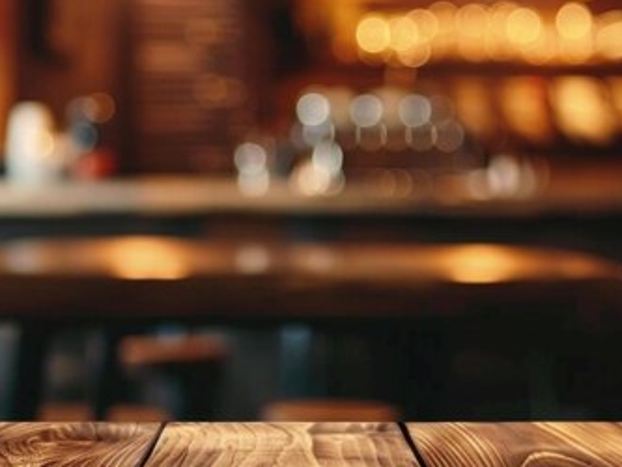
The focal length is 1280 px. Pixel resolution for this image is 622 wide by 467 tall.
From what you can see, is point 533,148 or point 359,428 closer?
point 359,428

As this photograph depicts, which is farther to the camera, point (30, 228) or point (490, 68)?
point (490, 68)

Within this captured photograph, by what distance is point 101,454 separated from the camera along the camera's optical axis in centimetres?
106

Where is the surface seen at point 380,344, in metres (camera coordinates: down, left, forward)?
(0.23, -0.15, 2.69)

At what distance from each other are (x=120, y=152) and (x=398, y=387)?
4682 mm

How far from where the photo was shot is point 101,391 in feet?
11.4

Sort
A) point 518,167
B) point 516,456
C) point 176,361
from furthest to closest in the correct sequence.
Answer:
point 518,167 > point 176,361 > point 516,456

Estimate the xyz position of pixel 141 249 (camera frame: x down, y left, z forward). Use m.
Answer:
(0.04, 0.45, 3.37)

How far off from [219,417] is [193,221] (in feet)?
3.56

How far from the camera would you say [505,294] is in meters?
2.28

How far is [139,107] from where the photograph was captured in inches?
279

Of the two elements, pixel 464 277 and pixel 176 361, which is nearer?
pixel 464 277

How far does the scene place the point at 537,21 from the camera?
7.00 metres

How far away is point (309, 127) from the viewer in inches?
242

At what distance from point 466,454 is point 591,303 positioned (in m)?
1.30

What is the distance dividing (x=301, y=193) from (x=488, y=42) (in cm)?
261

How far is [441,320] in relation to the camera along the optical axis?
231cm

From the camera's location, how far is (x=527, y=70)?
6.96 m

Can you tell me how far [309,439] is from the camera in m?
1.14

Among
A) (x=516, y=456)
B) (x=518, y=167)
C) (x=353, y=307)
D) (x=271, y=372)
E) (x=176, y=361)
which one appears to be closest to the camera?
(x=516, y=456)

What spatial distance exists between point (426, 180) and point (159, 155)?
6.10ft

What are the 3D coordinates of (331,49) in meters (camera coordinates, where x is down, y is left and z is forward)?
(-1.00, -0.11, 6.98)

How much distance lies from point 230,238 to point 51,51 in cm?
183
